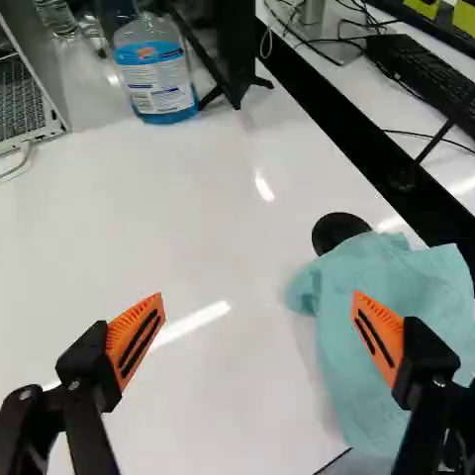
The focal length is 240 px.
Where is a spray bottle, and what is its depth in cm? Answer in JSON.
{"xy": [156, 73], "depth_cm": 33.5}
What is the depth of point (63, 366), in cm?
10.0
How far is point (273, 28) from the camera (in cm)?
53.0
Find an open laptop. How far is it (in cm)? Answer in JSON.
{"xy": [21, 100], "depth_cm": 41.3}
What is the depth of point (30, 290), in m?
0.283
